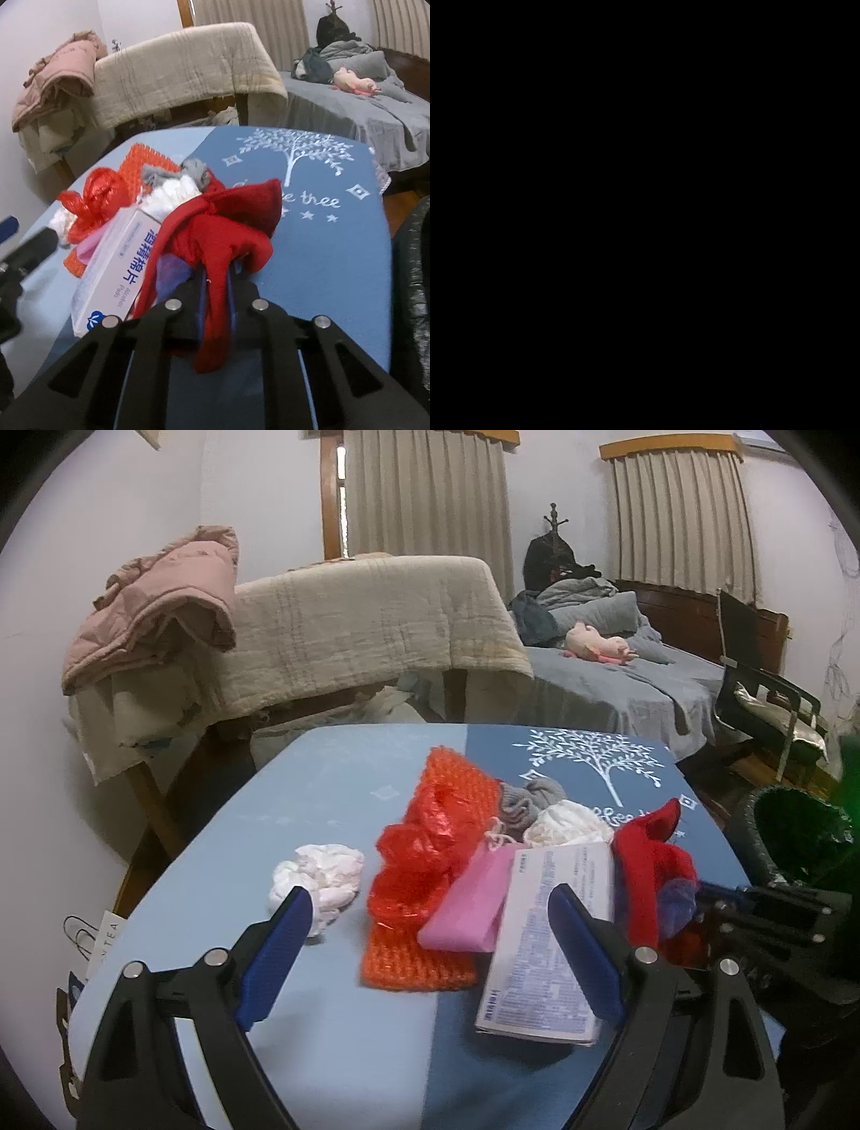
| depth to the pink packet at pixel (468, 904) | 16.9 centimeters |
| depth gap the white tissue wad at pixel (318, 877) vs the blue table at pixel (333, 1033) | 6.7 centimeters |
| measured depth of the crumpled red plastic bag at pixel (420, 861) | 17.7 centimeters |
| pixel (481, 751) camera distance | 41.3 centimeters |
